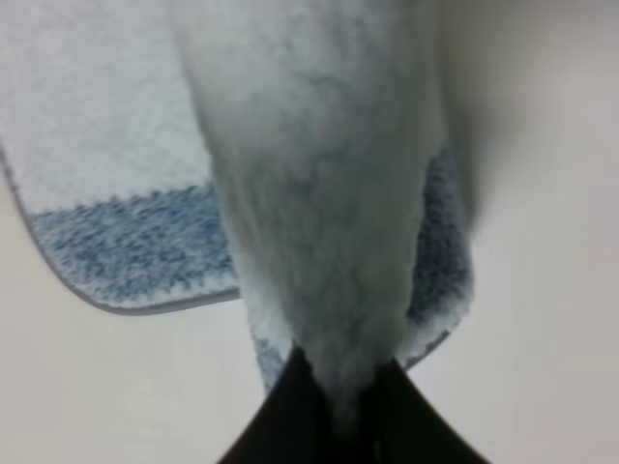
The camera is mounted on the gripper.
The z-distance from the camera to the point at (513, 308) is 24.3 cm.
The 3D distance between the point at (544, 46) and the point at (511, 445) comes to 17.2 cm.
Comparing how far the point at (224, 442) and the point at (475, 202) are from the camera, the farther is the point at (224, 442).
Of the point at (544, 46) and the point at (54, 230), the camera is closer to the point at (544, 46).
